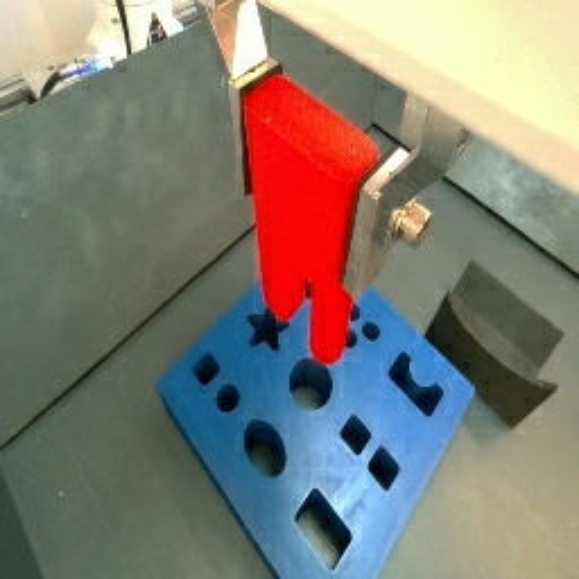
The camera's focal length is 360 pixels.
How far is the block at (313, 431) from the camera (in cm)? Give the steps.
Real size ≈ 23.3 cm
Opposite edges: (233, 512), (415, 330)
Size in the image = √((415 − 233)² + (512 − 330)²) = 257 px
Depth = focal length × real size ÷ size in the image = 360 × 23.3 ÷ 257 = 32.6 cm
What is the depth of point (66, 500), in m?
0.339
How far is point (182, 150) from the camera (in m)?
0.437
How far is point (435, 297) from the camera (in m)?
0.471
